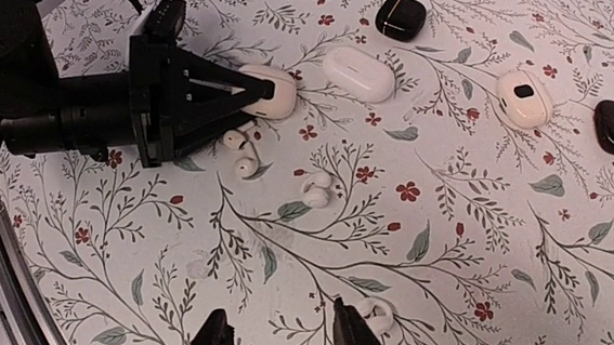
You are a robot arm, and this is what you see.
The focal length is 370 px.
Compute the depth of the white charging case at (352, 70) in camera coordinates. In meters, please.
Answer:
0.297 meters
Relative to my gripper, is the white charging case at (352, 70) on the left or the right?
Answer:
Right
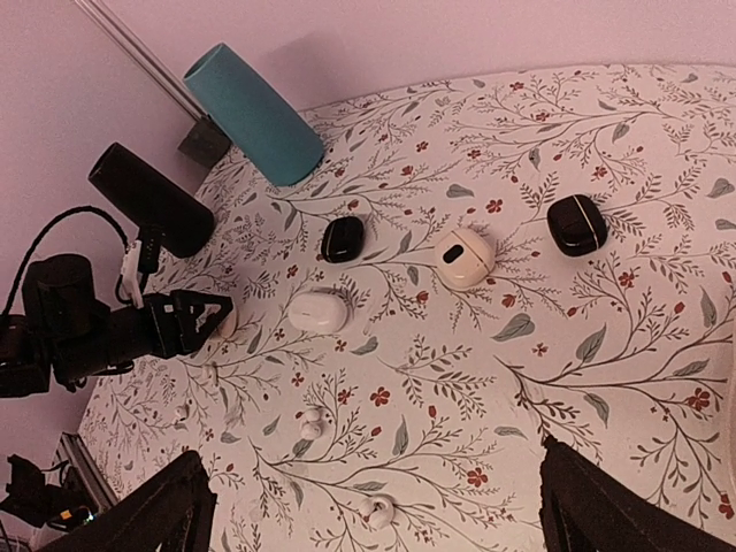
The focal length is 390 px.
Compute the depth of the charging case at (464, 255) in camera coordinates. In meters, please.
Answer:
0.312 meters
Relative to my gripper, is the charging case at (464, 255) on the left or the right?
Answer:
Right
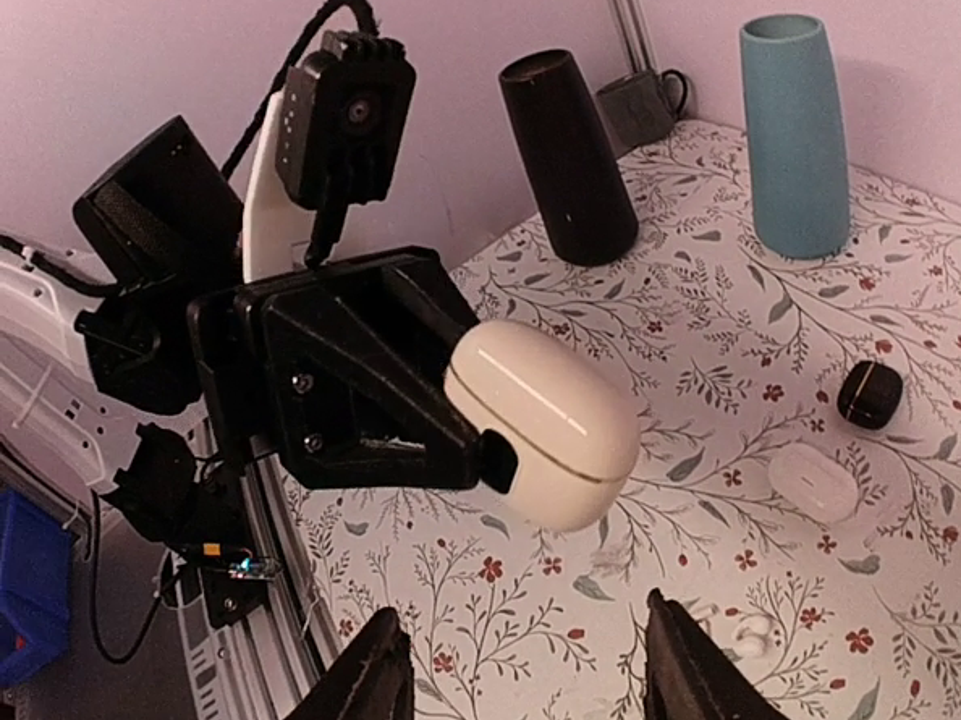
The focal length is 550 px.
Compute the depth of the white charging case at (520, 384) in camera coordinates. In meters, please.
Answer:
0.122 meters
